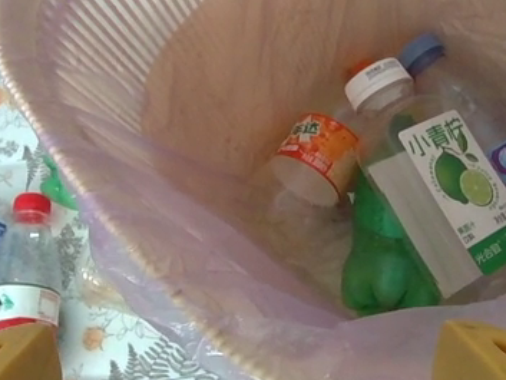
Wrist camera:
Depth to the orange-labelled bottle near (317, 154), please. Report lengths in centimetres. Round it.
39 cm.
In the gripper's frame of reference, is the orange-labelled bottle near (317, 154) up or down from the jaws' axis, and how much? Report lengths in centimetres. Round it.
Down 10 cm.
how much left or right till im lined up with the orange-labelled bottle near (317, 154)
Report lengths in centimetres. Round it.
Right 5 cm.
